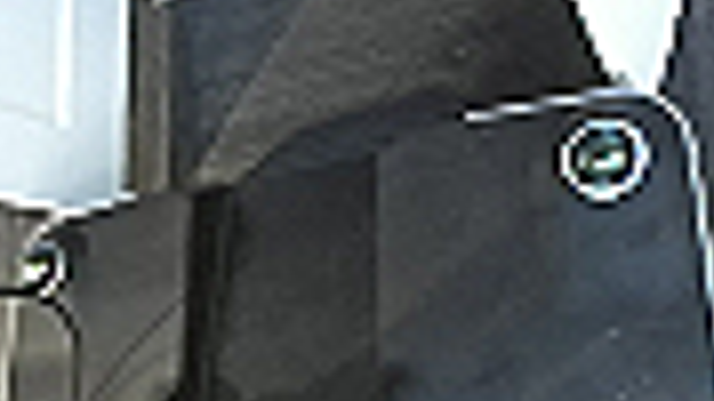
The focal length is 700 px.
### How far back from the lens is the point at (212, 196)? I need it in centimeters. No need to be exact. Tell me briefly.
68 cm, roughly.

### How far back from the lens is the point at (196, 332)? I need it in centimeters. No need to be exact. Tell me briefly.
62 cm, roughly.

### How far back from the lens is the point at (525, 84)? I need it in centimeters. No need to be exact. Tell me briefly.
81 cm, roughly.

